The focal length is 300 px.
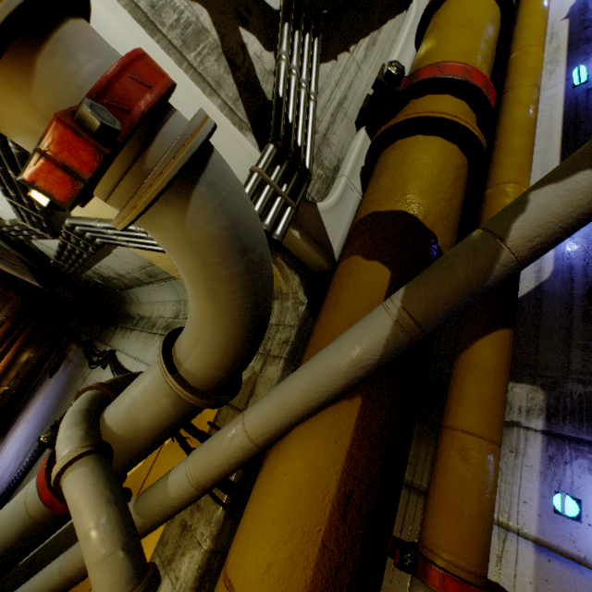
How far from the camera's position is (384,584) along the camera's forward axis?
154 centimetres

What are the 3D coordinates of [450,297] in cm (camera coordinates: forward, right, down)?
(124, 65, 1)

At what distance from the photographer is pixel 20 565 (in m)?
3.63

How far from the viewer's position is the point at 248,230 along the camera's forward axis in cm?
142

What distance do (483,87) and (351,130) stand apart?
107 cm

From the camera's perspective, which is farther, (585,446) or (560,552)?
(585,446)

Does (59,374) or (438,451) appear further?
(59,374)

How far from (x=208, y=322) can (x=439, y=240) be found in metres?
1.53

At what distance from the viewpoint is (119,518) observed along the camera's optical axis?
5.39 ft

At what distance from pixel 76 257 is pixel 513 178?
560 cm

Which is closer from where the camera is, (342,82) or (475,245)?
(475,245)

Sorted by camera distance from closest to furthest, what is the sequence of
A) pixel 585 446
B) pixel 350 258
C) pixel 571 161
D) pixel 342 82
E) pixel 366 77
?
pixel 571 161
pixel 585 446
pixel 350 258
pixel 342 82
pixel 366 77

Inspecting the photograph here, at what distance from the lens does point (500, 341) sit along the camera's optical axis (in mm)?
1429

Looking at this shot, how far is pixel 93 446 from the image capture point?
1862mm

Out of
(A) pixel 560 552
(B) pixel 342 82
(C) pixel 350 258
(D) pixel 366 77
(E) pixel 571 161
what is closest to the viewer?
(E) pixel 571 161

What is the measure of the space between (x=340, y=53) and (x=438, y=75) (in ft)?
3.27

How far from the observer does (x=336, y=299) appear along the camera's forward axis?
6.11 feet

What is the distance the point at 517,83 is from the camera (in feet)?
7.22

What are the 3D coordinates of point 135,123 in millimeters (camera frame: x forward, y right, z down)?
(990, -537, -577)

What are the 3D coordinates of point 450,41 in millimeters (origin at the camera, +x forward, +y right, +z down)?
(2686, 1406, -2312)

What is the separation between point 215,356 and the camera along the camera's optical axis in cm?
175

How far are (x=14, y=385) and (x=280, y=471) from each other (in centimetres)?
1892

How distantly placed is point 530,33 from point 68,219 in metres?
4.64
